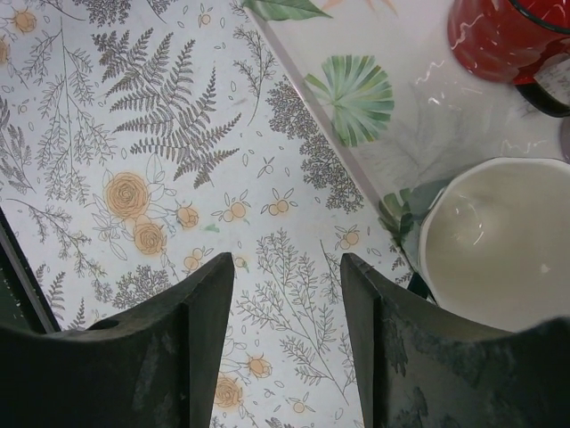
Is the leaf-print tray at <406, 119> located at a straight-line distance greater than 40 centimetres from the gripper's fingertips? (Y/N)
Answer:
N
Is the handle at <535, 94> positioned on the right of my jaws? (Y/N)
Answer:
Y
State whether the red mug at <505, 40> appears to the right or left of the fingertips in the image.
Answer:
right
